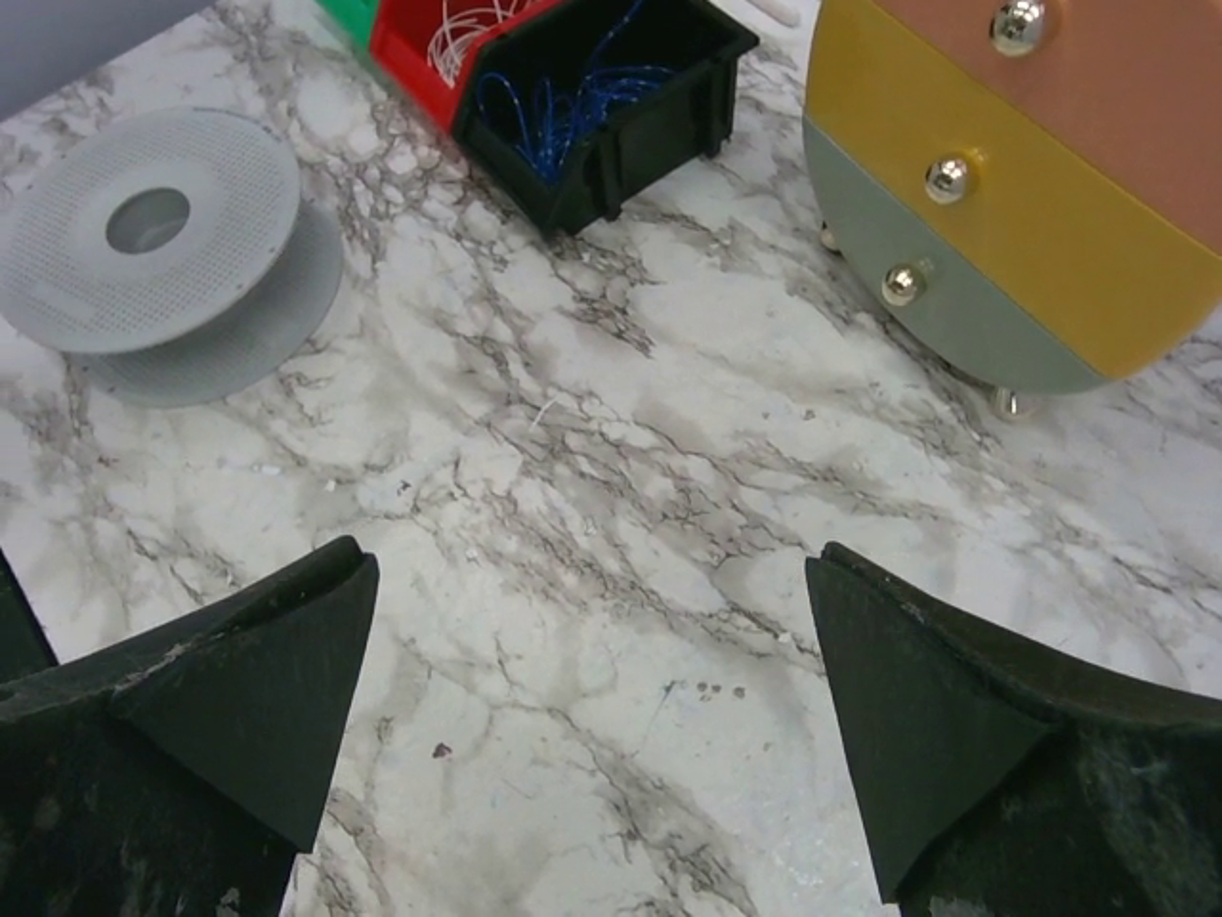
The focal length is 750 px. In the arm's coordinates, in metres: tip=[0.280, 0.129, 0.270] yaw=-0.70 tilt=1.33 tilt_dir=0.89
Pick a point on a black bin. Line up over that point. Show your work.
Black bin: at (680, 123)
Where the gripper would land: (641, 728)
Error right in the image ~ 0.036 m
Error up in the image ~ 0.372 m
Image right, in the arm's axes = (cos(yaw), sin(yaw)) = (cos(-0.70), sin(-0.70)) = (0.765, -0.644)
Image up, in the arm's axes = (-sin(yaw), cos(yaw)) = (0.644, 0.765)
Move = error right * image right + error up * image up = 0.036 * (0.765, -0.644) + 0.372 * (0.644, 0.765) = (0.267, 0.261) m
Target = tip + move = (0.280, 0.129) + (0.267, 0.261) = (0.547, 0.390) m
Length of the move = sqrt(0.267**2 + 0.261**2) = 0.373 m
Lined up already (within 0.02 m)? 0.373 >= 0.02, so no
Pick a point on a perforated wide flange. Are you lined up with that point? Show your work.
Perforated wide flange: at (239, 348)
Where the gripper would land: (641, 728)
Error right in the image ~ -0.262 m
Error up in the image ~ 0.241 m
Image right, in the arm's axes = (cos(yaw), sin(yaw)) = (cos(-0.70), sin(-0.70)) = (0.765, -0.644)
Image up, in the arm's axes = (-sin(yaw), cos(yaw)) = (0.644, 0.765)
Move = error right * image right + error up * image up = -0.262 * (0.765, -0.644) + 0.241 * (0.644, 0.765) = (-0.045, 0.353) m
Target = tip + move = (0.280, 0.129) + (-0.045, 0.353) = (0.235, 0.482) m
Length of the move = sqrt((-0.045)**2 + 0.353**2) = 0.356 m
Lined up (within 0.02 m)? 0.356 >= 0.02, so no
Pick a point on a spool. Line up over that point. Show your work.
Spool: at (172, 262)
Where the gripper would land: (641, 728)
Error right in the image ~ -0.275 m
Error up in the image ~ 0.261 m
Image right, in the arm's axes = (cos(yaw), sin(yaw)) = (cos(-0.70), sin(-0.70)) = (0.765, -0.644)
Image up, in the arm's axes = (-sin(yaw), cos(yaw)) = (0.644, 0.765)
Move = error right * image right + error up * image up = -0.275 * (0.765, -0.644) + 0.261 * (0.644, 0.765) = (-0.042, 0.377) m
Target = tip + move = (0.280, 0.129) + (-0.042, 0.377) = (0.238, 0.506) m
Length of the move = sqrt((-0.042)**2 + 0.377**2) = 0.379 m
Lined up already (within 0.02 m)? 0.379 >= 0.02, so no
